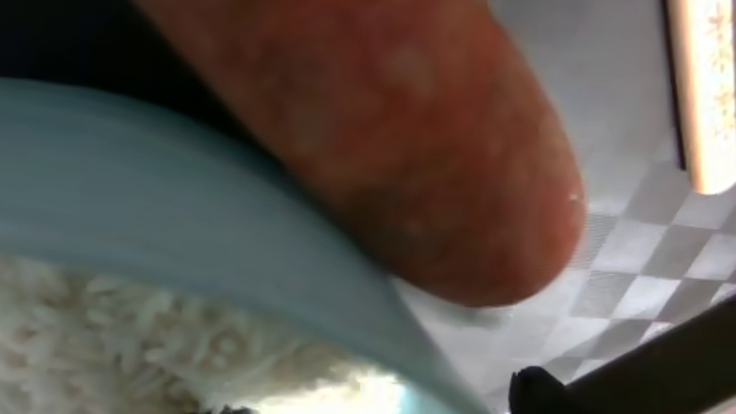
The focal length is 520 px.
The offset in depth of the surface at x=703, y=402 relative to the surface at x=35, y=347 is 1.6 in.
The distance from the camera to the white rice at x=66, y=339 is 2.7 in.
The camera sees the surface at x=37, y=32 at a depth of 2.5 in.
The distance from the camera to the surface at x=512, y=139 is 2.0 in.
Looking at the surface at x=142, y=317 and the surface at x=676, y=320, the one further back is the surface at x=676, y=320.
The distance of the surface at x=512, y=139 from the surface at x=35, y=347 is about 2.6 in.
Along the camera's viewing axis, the surface at x=617, y=273 is 4.1 in out.
